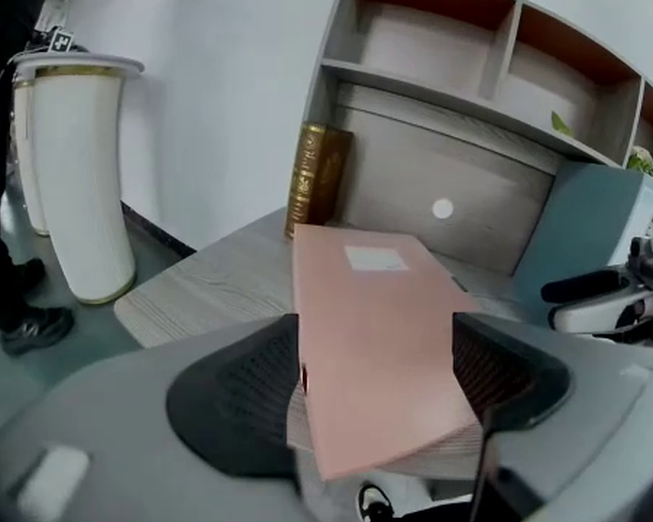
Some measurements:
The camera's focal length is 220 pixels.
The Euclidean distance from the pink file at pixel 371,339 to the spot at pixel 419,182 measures 15.1in.
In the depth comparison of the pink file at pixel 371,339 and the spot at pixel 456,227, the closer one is the pink file at pixel 371,339.
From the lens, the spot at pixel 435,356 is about 7.6in away.
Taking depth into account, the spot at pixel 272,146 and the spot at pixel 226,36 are 15.5in apart.
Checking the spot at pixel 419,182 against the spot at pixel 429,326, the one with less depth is the spot at pixel 429,326.
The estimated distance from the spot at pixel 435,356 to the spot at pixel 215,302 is 10.4in.
